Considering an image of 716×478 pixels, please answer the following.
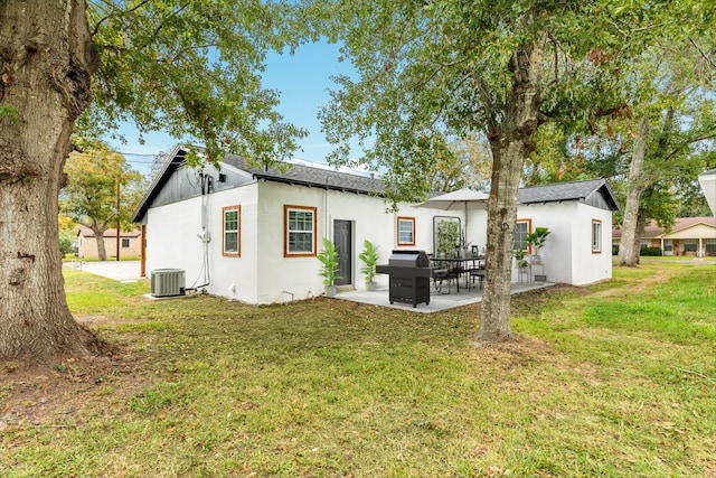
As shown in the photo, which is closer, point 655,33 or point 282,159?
point 655,33

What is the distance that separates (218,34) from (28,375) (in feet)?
17.8

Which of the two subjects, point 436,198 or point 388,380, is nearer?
point 388,380

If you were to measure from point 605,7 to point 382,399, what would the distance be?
4288 mm

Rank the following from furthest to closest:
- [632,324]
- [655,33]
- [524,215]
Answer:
1. [524,215]
2. [632,324]
3. [655,33]

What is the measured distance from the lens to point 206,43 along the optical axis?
621 cm

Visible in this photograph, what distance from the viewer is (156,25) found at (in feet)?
19.7

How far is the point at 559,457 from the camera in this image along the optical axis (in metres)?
2.42

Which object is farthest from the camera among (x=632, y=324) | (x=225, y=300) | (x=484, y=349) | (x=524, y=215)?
(x=524, y=215)

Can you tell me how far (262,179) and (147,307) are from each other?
3853mm

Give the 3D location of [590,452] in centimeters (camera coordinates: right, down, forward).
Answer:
(158, 145, 247)

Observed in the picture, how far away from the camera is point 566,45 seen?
14.4 feet

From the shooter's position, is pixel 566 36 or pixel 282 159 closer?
pixel 566 36

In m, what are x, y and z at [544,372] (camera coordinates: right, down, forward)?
(2.03, 1.45, 3.97)

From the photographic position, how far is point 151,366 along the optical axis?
4.11 m

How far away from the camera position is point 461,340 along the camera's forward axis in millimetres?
5121

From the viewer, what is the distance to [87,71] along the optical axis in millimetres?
4203

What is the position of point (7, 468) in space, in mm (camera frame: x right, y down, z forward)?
(-2213, 1447, 2297)

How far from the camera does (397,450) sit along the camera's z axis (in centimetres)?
251

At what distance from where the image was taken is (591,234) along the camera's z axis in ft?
40.4

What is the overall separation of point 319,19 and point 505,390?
5.42 meters

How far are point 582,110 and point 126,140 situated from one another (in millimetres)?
8518

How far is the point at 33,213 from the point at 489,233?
17.1 feet
